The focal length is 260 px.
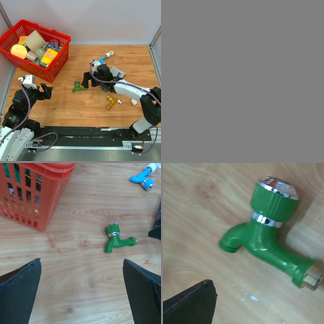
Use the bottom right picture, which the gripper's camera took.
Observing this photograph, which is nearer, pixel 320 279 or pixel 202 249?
pixel 320 279

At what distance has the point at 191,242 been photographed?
29.6 cm

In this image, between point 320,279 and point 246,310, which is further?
point 246,310

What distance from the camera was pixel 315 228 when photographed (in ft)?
0.73

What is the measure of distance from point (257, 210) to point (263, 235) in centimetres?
2.2

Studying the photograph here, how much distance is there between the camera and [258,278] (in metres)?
0.25

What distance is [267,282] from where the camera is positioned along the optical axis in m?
0.25

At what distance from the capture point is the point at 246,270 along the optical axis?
0.26 metres

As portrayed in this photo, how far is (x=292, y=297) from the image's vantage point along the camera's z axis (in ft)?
0.76

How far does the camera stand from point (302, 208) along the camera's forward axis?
23.1cm

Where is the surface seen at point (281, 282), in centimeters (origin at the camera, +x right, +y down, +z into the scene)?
(3.6, 3.6, 23.9)

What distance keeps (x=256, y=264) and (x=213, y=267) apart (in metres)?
0.05

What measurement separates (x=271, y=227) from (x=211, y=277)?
0.10m

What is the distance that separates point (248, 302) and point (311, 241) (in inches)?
3.50

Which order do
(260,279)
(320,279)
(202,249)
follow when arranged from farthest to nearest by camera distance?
1. (202,249)
2. (260,279)
3. (320,279)

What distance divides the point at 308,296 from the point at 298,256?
0.130ft

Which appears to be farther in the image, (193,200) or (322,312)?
(193,200)

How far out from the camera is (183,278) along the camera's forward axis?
30.0 centimetres

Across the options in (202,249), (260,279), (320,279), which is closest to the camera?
(320,279)

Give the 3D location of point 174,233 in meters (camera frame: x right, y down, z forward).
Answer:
(-0.076, -0.011, 0.310)

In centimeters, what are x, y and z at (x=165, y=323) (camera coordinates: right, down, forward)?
(-2.8, 2.9, 9.8)

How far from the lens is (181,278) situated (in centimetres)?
30.2

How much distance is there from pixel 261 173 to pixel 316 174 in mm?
55
